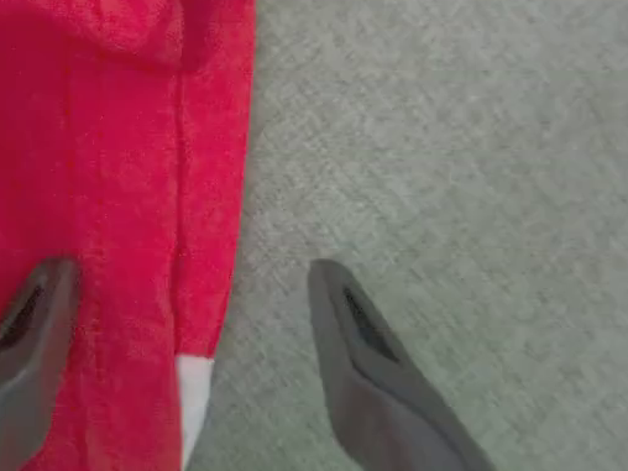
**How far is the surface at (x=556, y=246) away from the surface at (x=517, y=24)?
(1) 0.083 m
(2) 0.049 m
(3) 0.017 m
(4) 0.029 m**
(2)

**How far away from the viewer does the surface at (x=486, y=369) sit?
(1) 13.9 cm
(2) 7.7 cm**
(1)

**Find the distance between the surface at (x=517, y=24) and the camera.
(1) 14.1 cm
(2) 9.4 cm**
(1)

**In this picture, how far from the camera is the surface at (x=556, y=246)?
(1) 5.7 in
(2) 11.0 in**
(1)

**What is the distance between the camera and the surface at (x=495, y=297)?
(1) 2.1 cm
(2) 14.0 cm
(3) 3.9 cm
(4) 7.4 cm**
(2)

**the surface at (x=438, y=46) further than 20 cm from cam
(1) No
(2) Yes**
(1)

